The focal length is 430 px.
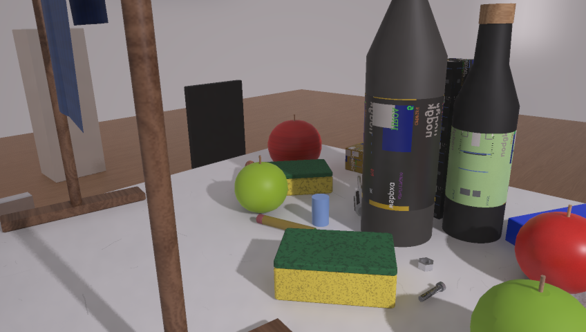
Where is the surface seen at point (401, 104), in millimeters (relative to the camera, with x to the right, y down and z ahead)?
(99, -57, 395)

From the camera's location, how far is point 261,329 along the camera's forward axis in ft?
1.000

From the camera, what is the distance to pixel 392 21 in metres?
0.392

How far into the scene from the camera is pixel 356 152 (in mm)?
653

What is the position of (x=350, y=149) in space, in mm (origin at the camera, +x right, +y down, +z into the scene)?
(88, -26, 660)

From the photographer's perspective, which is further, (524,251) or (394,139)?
(394,139)

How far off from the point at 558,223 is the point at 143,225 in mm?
415

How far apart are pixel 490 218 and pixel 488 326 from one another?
205 millimetres

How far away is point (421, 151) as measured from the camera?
16.08 inches

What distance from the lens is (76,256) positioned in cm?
43.1

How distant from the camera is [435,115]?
40.4 centimetres

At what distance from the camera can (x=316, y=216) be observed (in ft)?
1.584

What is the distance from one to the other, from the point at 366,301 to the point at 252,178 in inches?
8.18

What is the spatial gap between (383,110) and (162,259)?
25.4cm

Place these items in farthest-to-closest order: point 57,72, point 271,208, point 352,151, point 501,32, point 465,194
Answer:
point 352,151, point 271,208, point 465,194, point 501,32, point 57,72

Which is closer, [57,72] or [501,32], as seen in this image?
[57,72]

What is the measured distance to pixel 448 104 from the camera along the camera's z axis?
45.8 centimetres
